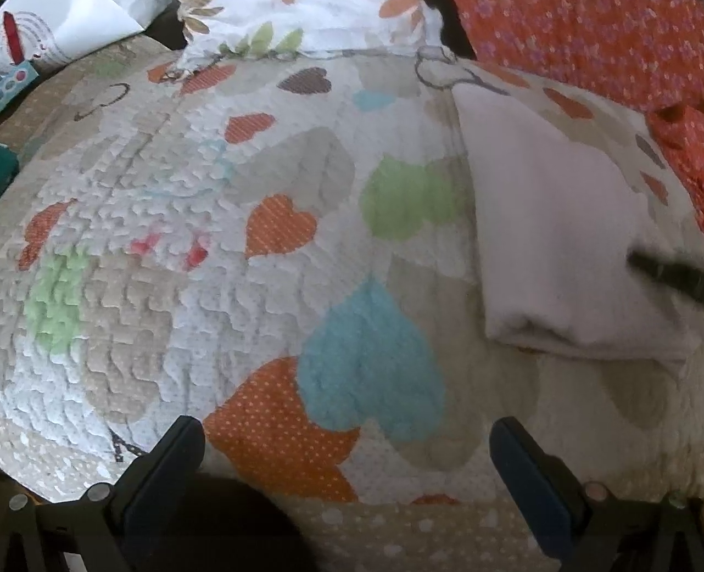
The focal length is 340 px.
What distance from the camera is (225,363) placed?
0.189m

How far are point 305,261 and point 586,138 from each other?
1.376 feet

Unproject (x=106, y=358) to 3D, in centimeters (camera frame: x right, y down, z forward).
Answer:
(-17.1, 4.6, 18.6)

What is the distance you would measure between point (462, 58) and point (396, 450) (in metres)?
0.583

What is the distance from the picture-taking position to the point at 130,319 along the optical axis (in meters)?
0.199

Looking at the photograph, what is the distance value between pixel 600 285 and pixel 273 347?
21.4 centimetres

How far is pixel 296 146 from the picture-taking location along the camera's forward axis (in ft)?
1.001

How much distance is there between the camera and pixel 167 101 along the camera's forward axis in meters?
0.371

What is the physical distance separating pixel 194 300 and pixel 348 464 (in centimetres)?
14.3

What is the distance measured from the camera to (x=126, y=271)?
21.9cm

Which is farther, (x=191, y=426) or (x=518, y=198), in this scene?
(x=518, y=198)

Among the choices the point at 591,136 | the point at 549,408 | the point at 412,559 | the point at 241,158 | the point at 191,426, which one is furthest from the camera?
the point at 591,136

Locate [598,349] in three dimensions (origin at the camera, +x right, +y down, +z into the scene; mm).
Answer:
(168, 38, 183)

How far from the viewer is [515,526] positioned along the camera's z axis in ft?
0.474

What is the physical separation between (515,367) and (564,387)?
4.0cm

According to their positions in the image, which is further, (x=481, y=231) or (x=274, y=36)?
(x=274, y=36)

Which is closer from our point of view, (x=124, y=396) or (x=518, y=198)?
(x=124, y=396)

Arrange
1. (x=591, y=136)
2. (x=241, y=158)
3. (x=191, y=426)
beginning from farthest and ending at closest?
(x=591, y=136), (x=241, y=158), (x=191, y=426)

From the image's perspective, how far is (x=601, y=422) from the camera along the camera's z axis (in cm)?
16.7

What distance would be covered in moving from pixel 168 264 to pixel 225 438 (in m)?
0.133

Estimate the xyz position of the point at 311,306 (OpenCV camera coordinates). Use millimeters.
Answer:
(-25, 13, 209)

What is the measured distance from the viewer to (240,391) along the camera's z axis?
0.182 m

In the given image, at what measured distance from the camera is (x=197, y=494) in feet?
0.502
